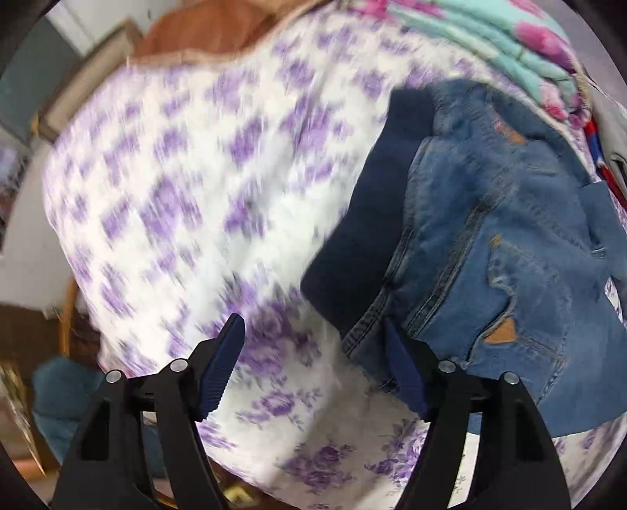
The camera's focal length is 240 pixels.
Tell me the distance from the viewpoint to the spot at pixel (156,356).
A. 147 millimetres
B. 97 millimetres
A. 147 millimetres
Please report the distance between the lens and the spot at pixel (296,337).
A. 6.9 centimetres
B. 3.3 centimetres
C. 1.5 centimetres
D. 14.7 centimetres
D. 14.7 centimetres
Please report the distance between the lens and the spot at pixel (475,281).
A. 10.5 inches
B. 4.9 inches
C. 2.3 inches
B. 4.9 inches
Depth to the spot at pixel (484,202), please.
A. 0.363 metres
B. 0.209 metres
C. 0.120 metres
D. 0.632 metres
C. 0.120 metres
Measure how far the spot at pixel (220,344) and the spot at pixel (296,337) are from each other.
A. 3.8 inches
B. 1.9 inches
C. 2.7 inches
C. 2.7 inches
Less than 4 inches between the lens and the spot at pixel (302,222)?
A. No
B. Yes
A. No
